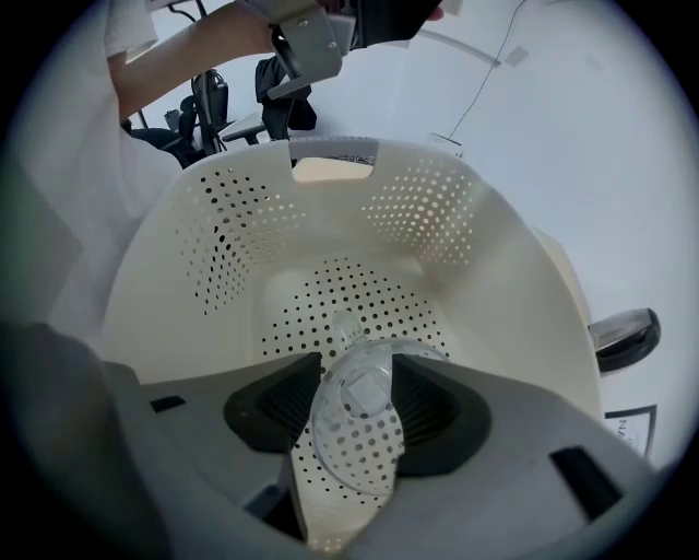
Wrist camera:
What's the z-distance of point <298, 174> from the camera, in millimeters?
324 millimeters

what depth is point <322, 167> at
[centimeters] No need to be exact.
34 centimeters

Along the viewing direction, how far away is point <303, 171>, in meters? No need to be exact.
0.33 meters

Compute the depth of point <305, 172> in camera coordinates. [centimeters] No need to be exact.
33 centimeters

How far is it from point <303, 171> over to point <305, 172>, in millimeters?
8 millimeters

